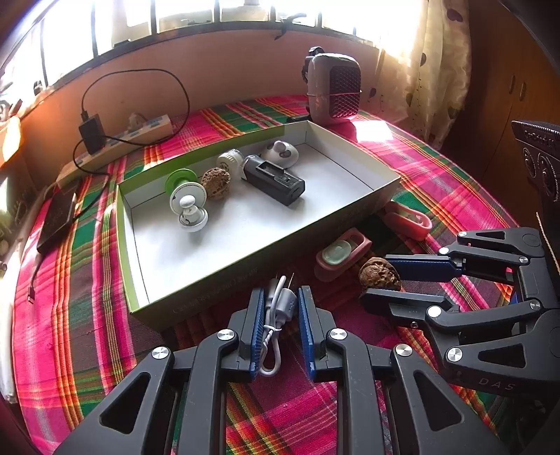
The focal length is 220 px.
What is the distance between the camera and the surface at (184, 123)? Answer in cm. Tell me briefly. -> The surface at (184, 123) appears at a camera distance of 35.5 centimetres.
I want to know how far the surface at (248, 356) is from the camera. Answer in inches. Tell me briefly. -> The surface at (248, 356) has a depth from the camera of 2.8 inches.
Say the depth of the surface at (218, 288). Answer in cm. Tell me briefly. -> The distance between the lens and the surface at (218, 288) is 12.3 centimetres.
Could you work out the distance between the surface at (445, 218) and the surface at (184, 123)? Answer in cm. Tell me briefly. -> The distance separating the surface at (445, 218) and the surface at (184, 123) is roughly 46.2 centimetres.
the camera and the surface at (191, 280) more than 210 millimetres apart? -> no
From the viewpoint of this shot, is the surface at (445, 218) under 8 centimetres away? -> no
